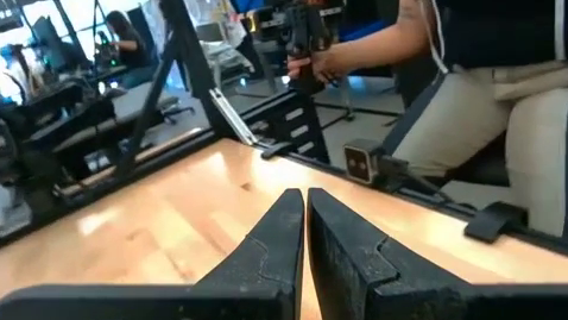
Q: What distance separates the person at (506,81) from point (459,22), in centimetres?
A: From the person at (506,81) to point (459,22) it is 13.4 centimetres.
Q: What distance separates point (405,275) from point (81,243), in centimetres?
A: From point (405,275) to point (81,243) it is 61.4 centimetres.
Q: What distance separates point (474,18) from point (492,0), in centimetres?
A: From point (474,18) to point (492,0) it is 4.2 centimetres.
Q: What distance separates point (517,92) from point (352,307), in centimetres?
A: From point (517,92) to point (352,307) it is 72.6 centimetres.
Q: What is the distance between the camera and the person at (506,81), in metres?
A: The camera is separated from the person at (506,81) by 0.678 metres.
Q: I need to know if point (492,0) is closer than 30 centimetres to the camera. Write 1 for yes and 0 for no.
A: 0
